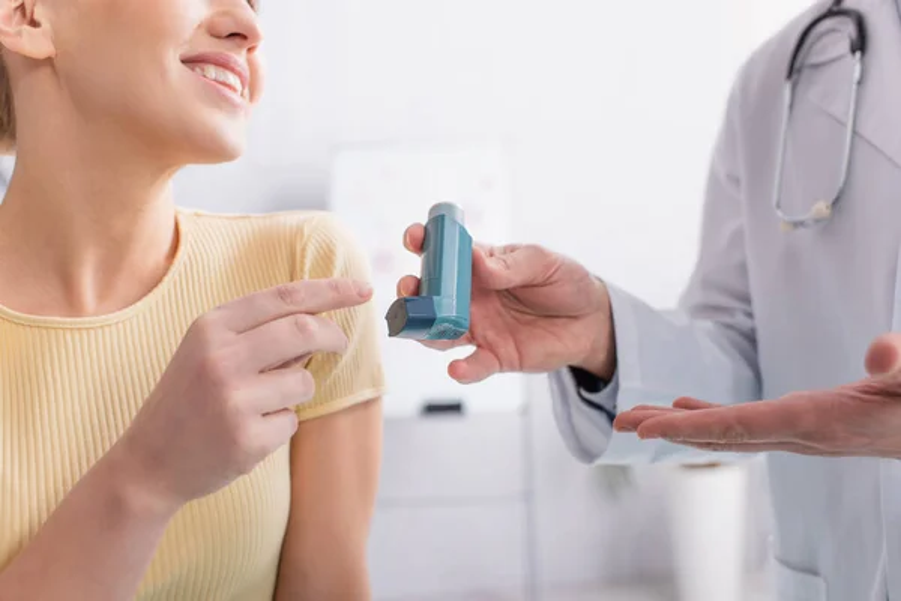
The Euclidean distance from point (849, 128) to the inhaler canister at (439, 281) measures 13.3 inches.
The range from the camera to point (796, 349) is 36.2 inches.
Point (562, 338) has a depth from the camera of 34.8 inches.
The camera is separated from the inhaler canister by 30.5 inches.
